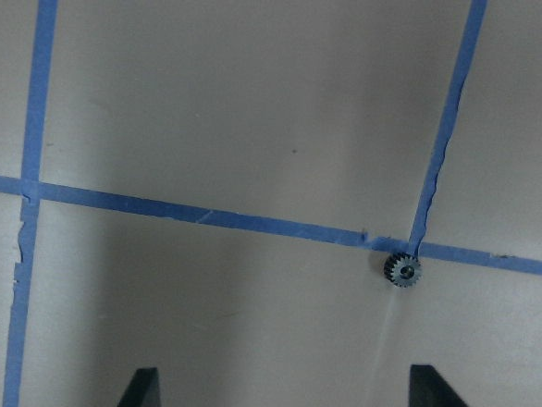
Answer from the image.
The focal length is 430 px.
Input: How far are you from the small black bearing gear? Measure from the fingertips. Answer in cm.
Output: The gap between the jaw tips and the small black bearing gear is about 15.0 cm.
